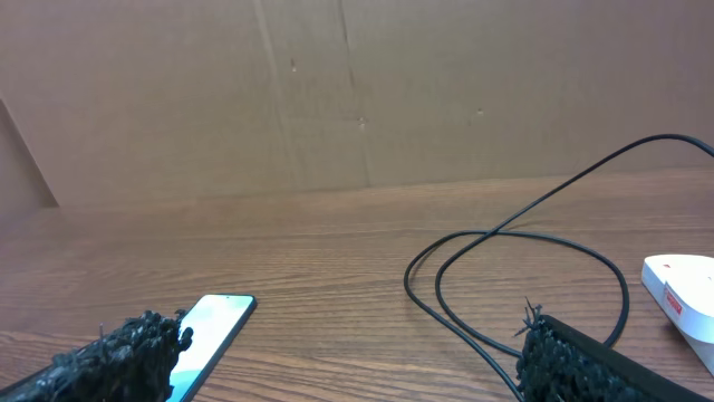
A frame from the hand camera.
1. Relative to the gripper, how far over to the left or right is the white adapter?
Right: 23.9 cm.
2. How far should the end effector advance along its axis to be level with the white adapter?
13.8 cm.
